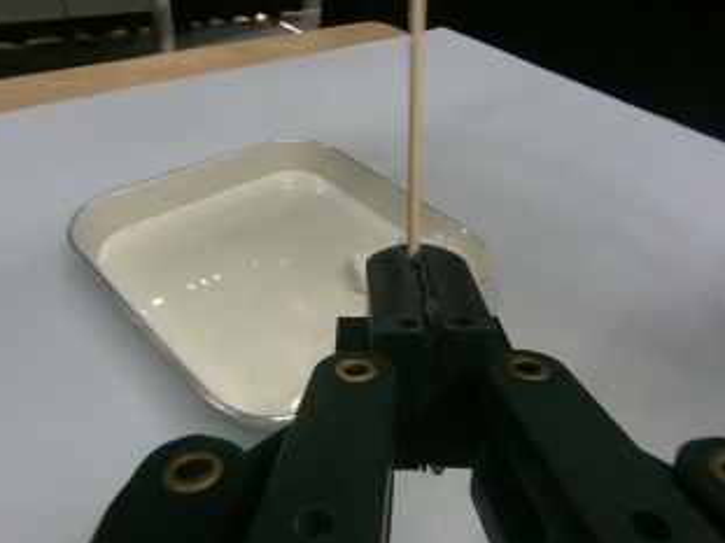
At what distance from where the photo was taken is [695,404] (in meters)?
0.22

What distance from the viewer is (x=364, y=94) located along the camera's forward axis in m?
0.41

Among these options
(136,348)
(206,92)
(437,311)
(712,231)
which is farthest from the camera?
(206,92)

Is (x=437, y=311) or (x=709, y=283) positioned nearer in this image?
(x=437, y=311)

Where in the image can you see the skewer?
(416,122)

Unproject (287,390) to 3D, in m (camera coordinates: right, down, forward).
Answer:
(-0.028, 0.045, 0.191)

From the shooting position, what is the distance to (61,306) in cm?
20.9

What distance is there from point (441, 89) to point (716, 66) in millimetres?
477

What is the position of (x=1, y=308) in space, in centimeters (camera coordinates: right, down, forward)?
(-14.6, 1.5, 20.3)

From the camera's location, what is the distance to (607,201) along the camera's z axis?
0.34 meters

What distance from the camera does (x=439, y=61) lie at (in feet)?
1.62

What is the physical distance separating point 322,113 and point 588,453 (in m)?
0.35

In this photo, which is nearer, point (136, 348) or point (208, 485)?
point (208, 485)

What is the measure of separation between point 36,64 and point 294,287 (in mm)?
1934

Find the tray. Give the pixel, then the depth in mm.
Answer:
(113, 220), 239 mm

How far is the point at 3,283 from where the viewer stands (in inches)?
8.41

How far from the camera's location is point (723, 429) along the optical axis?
0.21m

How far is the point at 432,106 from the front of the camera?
413 millimetres

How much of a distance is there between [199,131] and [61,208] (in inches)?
4.19
